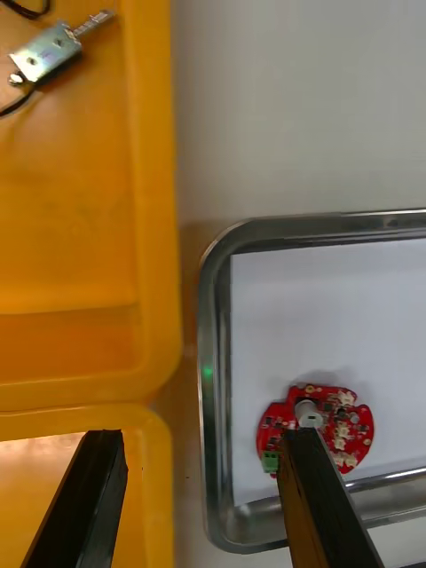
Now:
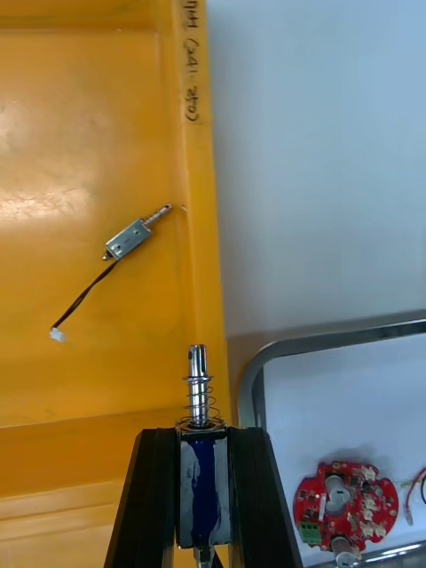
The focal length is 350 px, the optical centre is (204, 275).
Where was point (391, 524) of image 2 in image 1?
[364, 453]
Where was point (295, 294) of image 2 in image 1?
[276, 170]
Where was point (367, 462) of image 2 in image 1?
[346, 387]
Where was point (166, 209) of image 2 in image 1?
[105, 15]
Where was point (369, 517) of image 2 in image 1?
[341, 446]
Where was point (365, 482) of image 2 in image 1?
[340, 408]
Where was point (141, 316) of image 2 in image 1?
[71, 181]
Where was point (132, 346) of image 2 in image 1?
[60, 223]
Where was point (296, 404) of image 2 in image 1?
[269, 314]
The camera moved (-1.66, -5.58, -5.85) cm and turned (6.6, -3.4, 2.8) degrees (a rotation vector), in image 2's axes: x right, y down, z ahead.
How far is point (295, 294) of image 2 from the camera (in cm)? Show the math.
In image 1: (276, 170)
Lens distortion: small
Without the rotation = (276, 170) rotated by (-6.6, 3.4, -2.8) degrees = (291, 208)
Shift in y = 208 − 294 = -86 px
Pixels from centre = 208 − 275 = -67 px
Depth = (focal length × move down − pixels from centre × move ahead) / shift = (350 × (-5.58) − (-67) × (-5.85)) / (-86) = (-1953 − 391.95) / (-86) = -2344.95 / (-86) = 27.3 cm
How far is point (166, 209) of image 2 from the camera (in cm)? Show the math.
In image 1: (105, 15)
Lens distortion: small
Without the rotation = (105, 15) rotated by (-6.6, 3.4, -2.8) degrees = (123, 80)
Shift in y = 80 − 209 = -129 px
Pixels from centre = 80 − 275 = -195 px
Depth = (focal length × move down − pixels from centre × move ahead) / shift = (350 × (-5.58) − (-195) × (-5.85)) / (-129) = (-1953 − 1140.75) / (-129) = -3093.75 / (-129) = 24.0 cm
